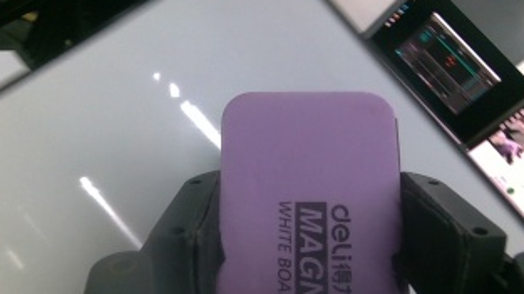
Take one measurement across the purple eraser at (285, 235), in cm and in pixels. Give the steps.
Real size ≈ 4.2 cm
Edges: (221, 235), (399, 235)
Size in pixels = 399 - 221 = 178 px
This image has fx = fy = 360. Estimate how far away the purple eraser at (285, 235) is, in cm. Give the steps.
Depth = focal length × real size / size in pixels = 360 × 4.2 / 178 = 8.5 cm
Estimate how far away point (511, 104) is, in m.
1.42
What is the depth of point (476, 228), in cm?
7.0
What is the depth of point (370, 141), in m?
0.09
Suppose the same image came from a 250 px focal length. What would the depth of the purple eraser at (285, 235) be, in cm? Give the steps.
Depth = focal length × real size / size in pixels = 250 × 4.2 / 178 = 5.9 cm
